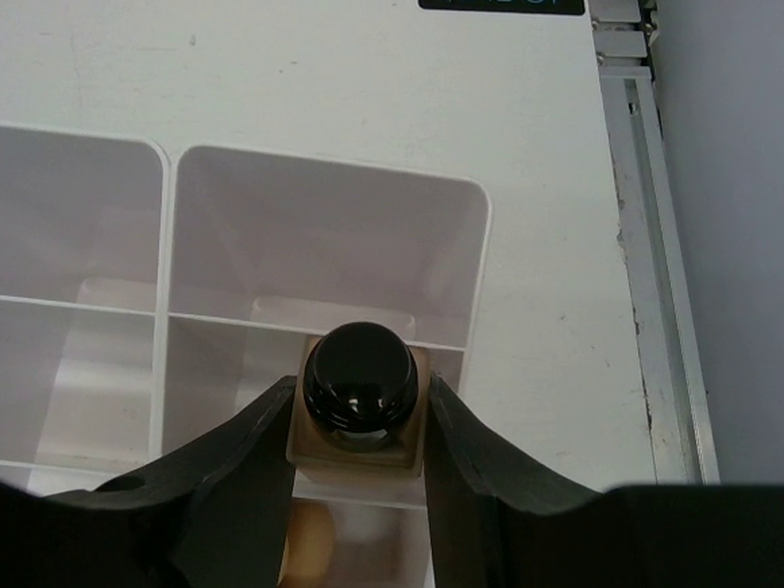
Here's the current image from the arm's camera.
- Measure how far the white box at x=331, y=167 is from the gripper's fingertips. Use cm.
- approx 6.6 cm
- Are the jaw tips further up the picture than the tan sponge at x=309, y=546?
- yes
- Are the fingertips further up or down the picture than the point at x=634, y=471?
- up
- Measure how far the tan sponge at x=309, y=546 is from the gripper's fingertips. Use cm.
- approx 9.5 cm
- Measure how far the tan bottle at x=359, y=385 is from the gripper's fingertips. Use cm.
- approx 4.3 cm
